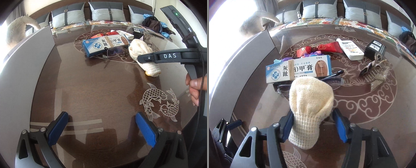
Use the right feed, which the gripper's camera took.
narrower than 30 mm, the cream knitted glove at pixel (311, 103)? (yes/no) no
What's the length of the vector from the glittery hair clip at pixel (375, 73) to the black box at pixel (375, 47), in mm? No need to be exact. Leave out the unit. 99
